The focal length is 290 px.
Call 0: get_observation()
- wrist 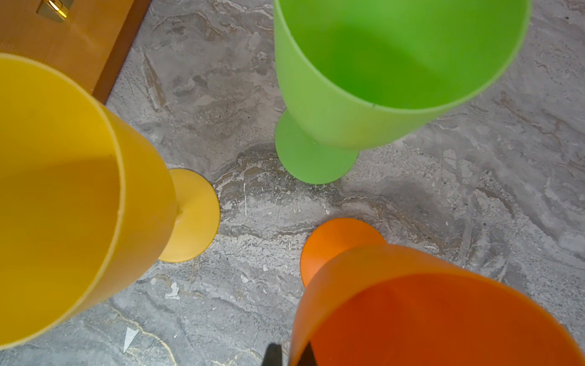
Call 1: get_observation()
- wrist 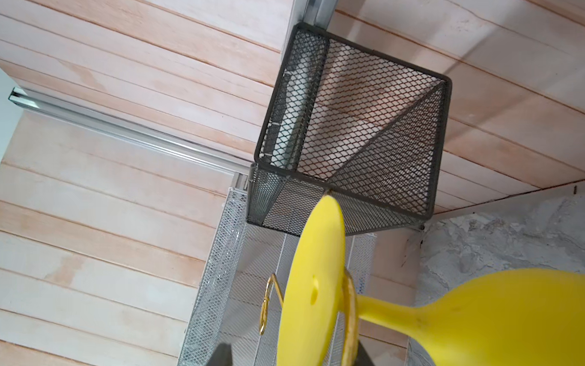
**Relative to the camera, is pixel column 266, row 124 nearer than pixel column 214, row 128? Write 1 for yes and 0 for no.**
1

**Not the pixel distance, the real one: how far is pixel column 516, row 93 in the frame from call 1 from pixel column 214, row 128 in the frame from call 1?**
44.9 cm

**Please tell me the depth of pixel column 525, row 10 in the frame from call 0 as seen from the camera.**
9.6 cm

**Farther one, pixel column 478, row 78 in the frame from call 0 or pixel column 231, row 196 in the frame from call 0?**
Pixel column 231, row 196 in the frame from call 0

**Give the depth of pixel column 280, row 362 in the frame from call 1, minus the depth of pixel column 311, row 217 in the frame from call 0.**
-11.9 cm

